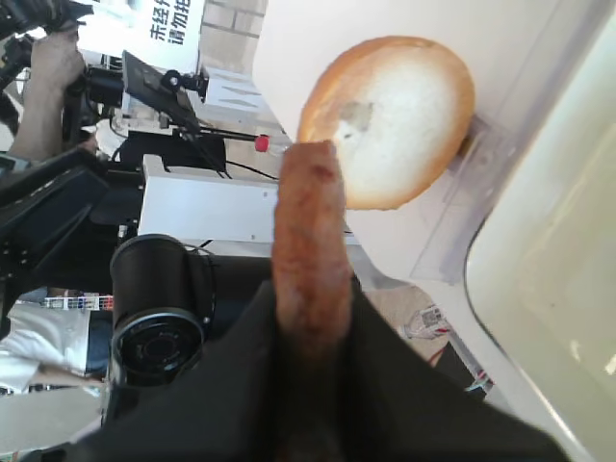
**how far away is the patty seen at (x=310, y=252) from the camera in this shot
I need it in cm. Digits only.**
9.0

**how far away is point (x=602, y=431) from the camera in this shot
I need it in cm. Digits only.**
17.8

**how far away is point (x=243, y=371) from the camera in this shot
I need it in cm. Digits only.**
7.7

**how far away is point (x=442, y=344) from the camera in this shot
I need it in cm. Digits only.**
113.6

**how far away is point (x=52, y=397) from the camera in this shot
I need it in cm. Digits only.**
309.8

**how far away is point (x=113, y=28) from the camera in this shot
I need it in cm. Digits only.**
286.9

